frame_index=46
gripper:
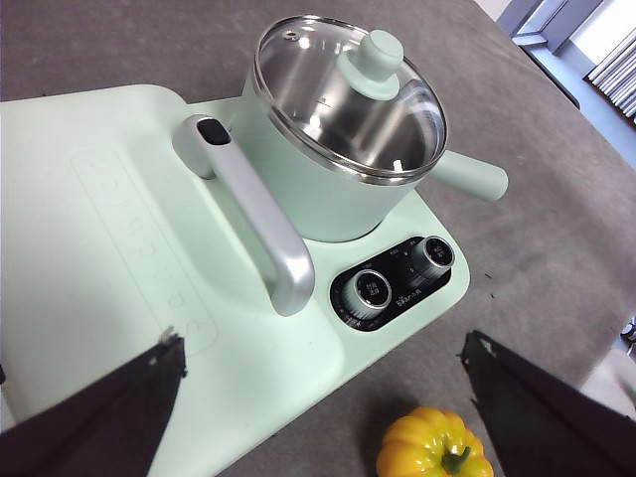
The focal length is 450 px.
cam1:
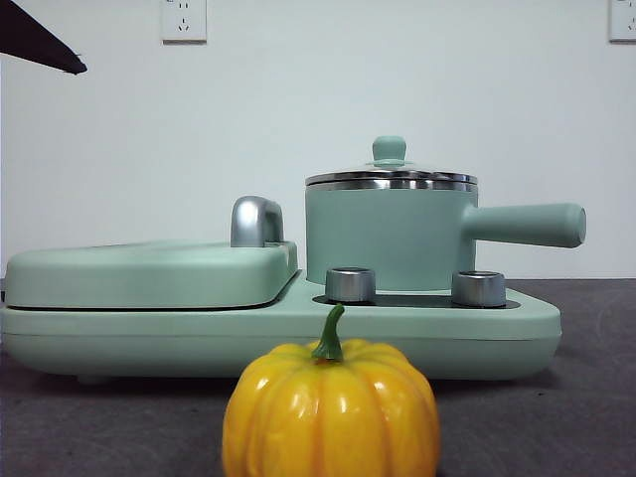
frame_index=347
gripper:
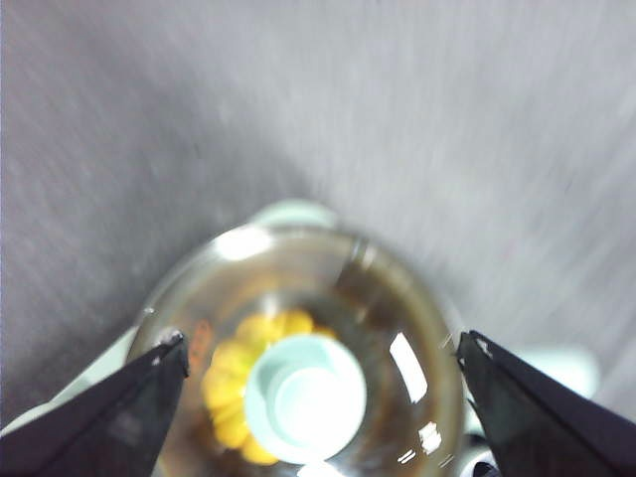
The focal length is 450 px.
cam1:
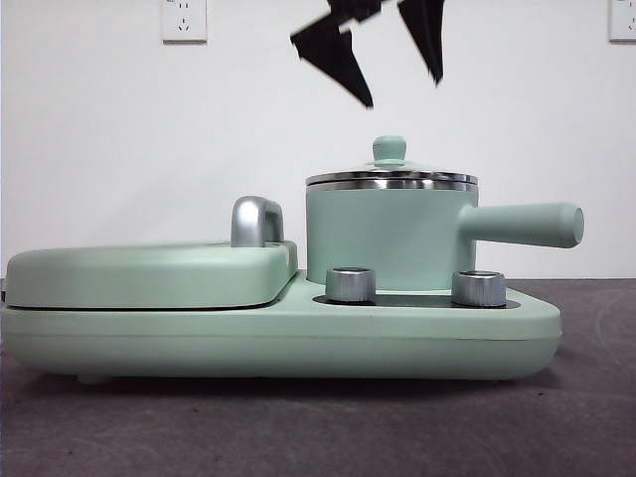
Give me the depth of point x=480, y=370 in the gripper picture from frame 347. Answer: 0.107 m
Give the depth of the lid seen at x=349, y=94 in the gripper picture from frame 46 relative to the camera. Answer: 0.315 m
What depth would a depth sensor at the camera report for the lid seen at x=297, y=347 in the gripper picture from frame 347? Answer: 0.188 m
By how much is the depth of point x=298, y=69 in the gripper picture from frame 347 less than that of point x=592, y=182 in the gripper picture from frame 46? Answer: 0.311 m
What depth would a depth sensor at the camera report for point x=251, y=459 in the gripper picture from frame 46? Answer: 0.310 m
